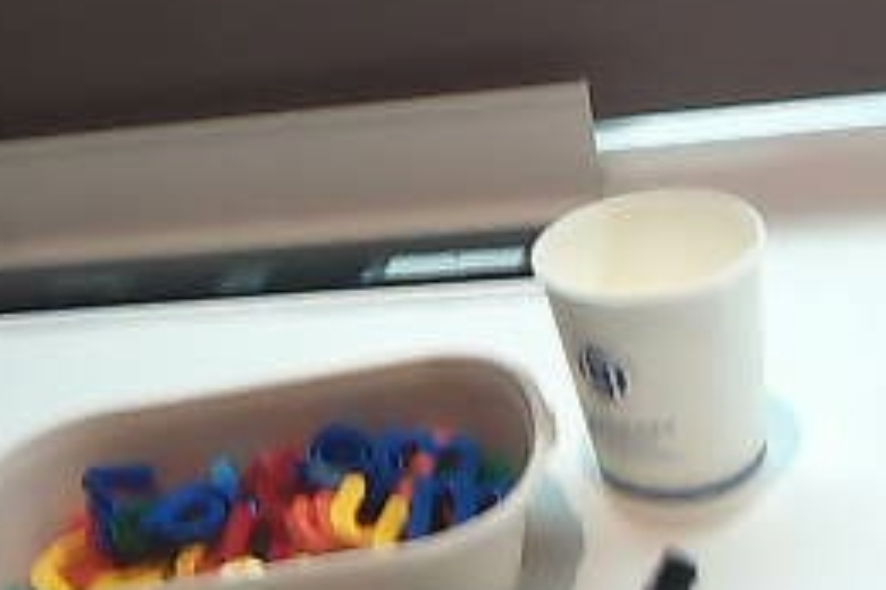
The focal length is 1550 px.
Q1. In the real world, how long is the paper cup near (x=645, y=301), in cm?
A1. Around 9.5 cm.

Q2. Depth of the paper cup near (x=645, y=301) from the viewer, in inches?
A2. Around 17.6 in.

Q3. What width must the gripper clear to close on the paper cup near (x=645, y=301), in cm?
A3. Around 6.0 cm.

